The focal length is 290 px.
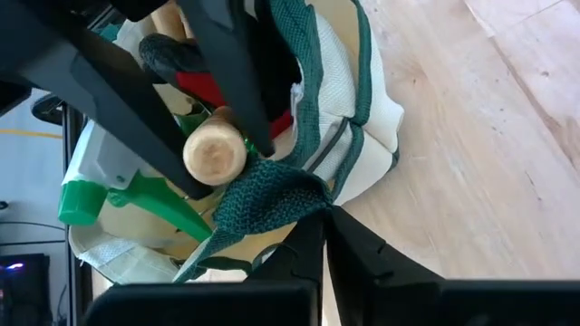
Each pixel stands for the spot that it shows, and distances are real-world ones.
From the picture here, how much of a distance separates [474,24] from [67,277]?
1.639 ft

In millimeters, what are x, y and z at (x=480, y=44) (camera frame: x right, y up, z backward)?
(135, 87, -208)

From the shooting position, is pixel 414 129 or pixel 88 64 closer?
pixel 88 64

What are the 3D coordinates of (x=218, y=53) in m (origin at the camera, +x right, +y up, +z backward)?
(-0.021, 0.032, -0.082)

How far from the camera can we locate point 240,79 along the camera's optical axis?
8.5 centimetres

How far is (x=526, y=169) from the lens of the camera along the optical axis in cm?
18.3

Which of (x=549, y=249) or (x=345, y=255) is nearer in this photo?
(x=345, y=255)

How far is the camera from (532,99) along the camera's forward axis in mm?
188

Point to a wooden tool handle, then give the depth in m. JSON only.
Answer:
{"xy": [215, 157], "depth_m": 0.086}

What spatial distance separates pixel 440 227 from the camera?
0.200 m

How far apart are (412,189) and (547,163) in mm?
80

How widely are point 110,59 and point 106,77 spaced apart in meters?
0.016

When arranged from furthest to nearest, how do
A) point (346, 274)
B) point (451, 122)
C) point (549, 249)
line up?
1. point (451, 122)
2. point (549, 249)
3. point (346, 274)

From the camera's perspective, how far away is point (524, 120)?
0.188m

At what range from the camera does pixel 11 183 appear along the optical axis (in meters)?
2.332

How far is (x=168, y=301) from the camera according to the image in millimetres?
36

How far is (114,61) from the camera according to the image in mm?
96

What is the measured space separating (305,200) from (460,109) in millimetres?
162
